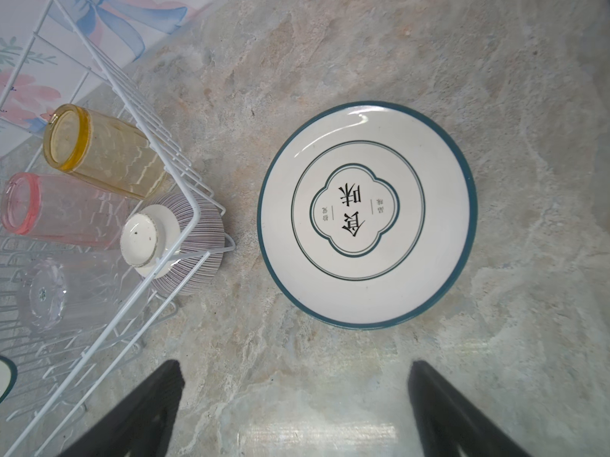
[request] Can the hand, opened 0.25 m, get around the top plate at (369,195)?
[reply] Yes
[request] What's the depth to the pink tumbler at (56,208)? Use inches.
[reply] 10.8 in
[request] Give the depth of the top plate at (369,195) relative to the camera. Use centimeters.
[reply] 22.0 cm
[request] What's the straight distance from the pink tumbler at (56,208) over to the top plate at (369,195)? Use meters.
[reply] 0.324 m
